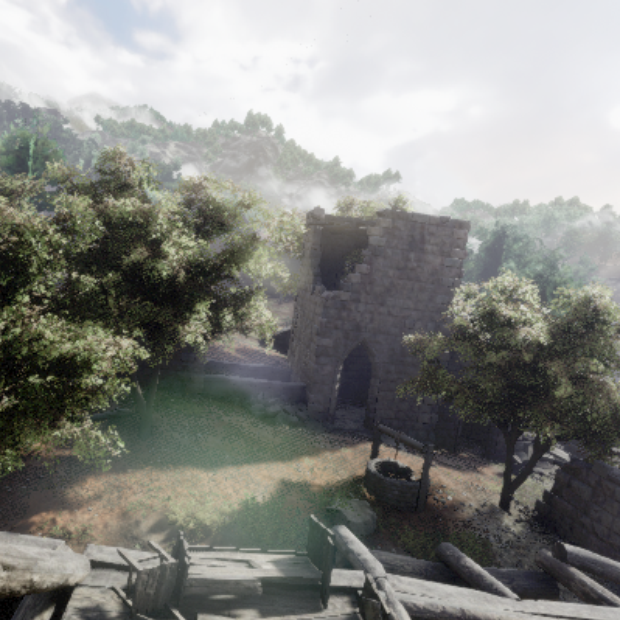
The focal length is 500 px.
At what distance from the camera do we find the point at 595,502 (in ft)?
49.3

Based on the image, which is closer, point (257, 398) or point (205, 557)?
point (205, 557)

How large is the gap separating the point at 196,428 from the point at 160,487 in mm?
3963

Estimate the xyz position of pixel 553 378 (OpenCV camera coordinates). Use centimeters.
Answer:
(645, 185, 1403)

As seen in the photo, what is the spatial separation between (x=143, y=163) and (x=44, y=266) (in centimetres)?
547

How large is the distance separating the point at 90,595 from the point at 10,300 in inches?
213

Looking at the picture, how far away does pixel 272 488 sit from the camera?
1419 cm

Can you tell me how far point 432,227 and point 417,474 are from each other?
34.2 ft

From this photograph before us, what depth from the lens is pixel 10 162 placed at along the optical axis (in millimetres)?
29992

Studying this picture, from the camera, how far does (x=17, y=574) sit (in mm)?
3816

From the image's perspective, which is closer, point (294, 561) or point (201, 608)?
point (201, 608)

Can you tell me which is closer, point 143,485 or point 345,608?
point 345,608

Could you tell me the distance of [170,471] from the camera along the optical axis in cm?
1373

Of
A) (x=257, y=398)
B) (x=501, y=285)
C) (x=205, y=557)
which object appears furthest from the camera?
(x=257, y=398)

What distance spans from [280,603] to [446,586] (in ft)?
9.38

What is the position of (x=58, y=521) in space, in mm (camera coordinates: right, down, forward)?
(-5993, 5027, 11245)

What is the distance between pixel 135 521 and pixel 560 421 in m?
12.3

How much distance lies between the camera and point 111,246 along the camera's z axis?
11485mm

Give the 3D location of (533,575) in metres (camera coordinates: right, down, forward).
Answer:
(4.56, 5.51, 10.78)

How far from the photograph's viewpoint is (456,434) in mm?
24839

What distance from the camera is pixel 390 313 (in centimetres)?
2218

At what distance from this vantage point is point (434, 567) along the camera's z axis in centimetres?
1042

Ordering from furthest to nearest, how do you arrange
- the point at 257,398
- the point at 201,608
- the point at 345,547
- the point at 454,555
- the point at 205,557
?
the point at 257,398 → the point at 454,555 → the point at 345,547 → the point at 205,557 → the point at 201,608
